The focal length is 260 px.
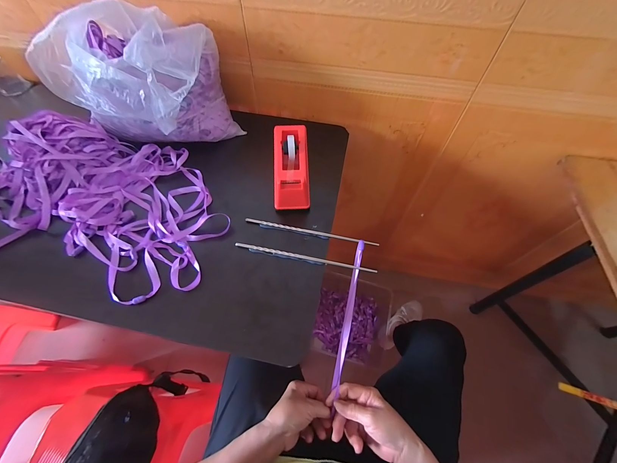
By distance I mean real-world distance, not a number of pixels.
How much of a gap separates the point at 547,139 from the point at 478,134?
128 mm

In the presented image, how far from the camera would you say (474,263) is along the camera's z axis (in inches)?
41.93

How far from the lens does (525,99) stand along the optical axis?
1.625ft

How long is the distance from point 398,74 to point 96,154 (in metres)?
0.593

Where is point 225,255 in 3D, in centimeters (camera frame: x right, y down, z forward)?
(-13.1, 3.8, 41.0)

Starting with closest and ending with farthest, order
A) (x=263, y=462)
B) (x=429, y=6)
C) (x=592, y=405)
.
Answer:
(x=263, y=462), (x=429, y=6), (x=592, y=405)

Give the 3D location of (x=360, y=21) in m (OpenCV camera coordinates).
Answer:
(0.091, -0.365, 0.453)

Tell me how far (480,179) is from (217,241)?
67.4 centimetres

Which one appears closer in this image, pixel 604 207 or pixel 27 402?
pixel 604 207

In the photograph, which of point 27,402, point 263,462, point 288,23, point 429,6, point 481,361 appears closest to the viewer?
point 263,462

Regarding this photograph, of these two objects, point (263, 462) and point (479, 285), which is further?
point (479, 285)

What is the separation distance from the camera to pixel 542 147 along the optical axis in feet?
1.862

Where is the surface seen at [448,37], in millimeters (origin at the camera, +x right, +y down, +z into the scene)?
(241, -333, 447)

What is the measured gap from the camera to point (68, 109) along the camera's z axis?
0.710 meters

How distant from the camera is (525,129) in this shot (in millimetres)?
540

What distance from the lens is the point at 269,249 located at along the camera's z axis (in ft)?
1.348

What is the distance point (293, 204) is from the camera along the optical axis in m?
0.438

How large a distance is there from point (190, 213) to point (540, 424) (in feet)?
4.707

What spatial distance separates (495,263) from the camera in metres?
1.012

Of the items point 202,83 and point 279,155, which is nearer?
point 279,155

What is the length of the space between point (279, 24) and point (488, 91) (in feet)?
1.374

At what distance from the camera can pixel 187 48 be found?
436mm

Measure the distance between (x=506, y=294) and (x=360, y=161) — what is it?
74.1cm
